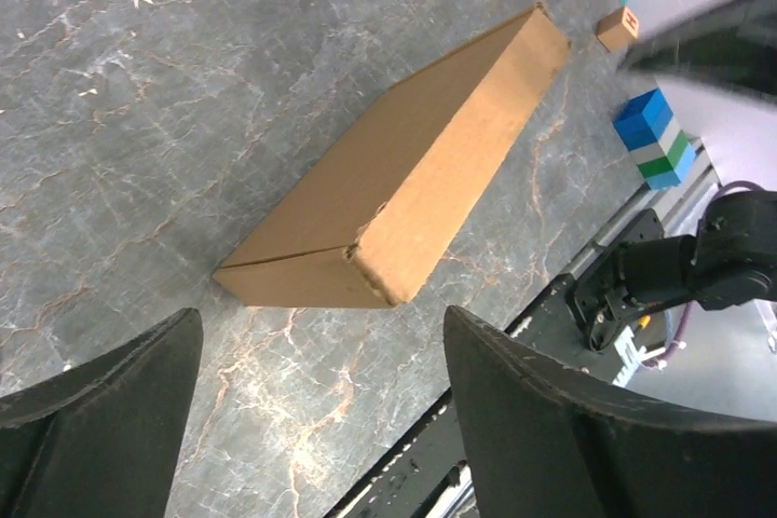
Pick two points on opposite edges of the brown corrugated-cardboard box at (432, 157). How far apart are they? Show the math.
True size: about 20.7 cm
Edge pixels: (294, 306), (554, 26)
Size in the image = sqrt((554 - 294)^2 + (306 - 26)^2) = 382 px
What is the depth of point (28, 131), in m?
0.242
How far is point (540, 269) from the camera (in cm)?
42.5
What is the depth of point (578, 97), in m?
0.504
